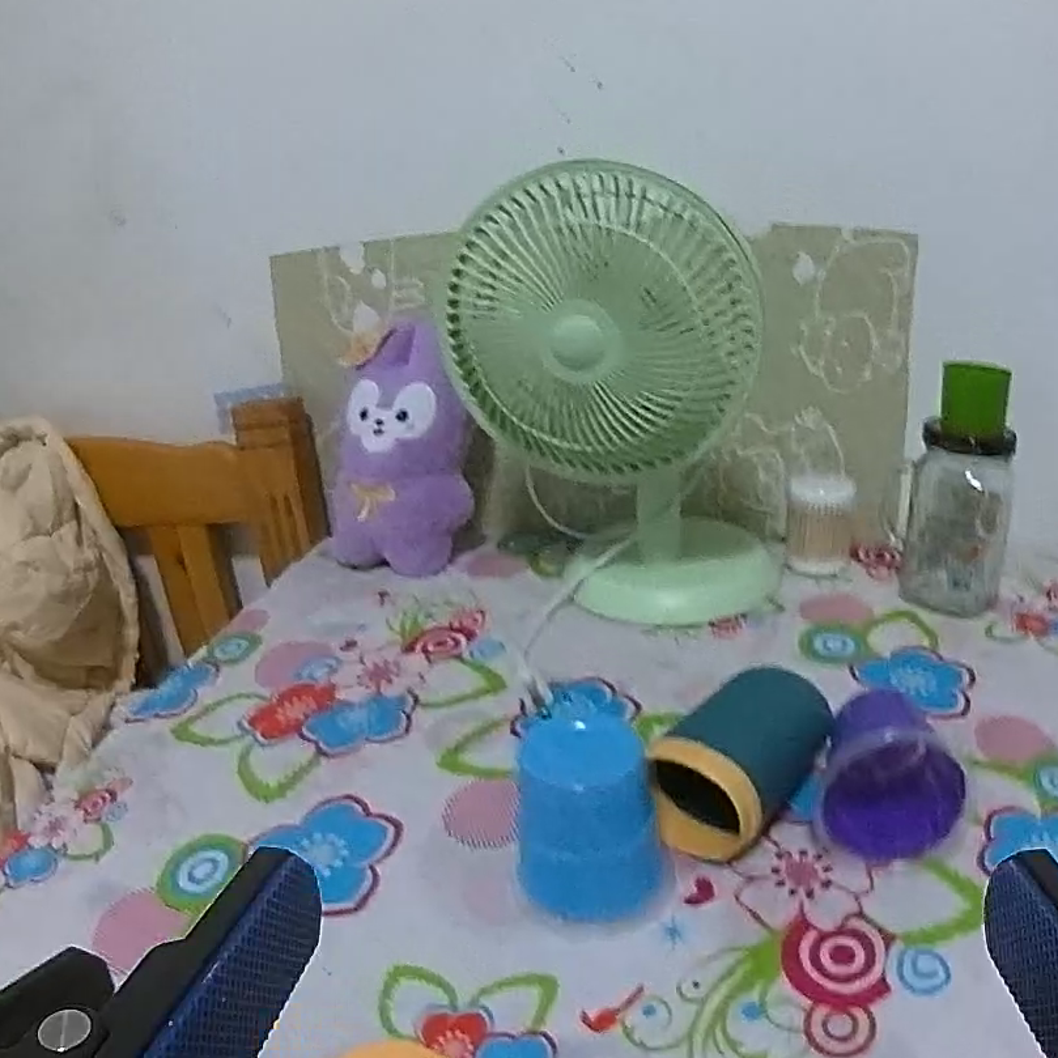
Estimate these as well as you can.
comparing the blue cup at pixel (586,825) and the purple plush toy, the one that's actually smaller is the blue cup.
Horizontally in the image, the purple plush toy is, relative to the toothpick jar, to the left.
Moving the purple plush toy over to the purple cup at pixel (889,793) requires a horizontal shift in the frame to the right.
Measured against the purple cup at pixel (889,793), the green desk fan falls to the left in the image.
